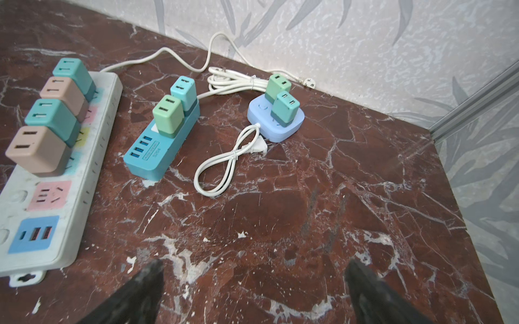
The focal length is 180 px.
From the camera's view, which of the two is not the leftmost: the teal power block at <71, 68> or the blue socket block at <150, 155>?
=> The blue socket block
Is a rightward sweep from the image centre the one that risks meeting the teal power block at <71, 68>?
=> No
If the arm swaps the places of the teal plug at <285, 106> and the blue socket block at <150, 155>, which way does the blue socket block at <150, 155> travel in the image, right or left?
=> Right
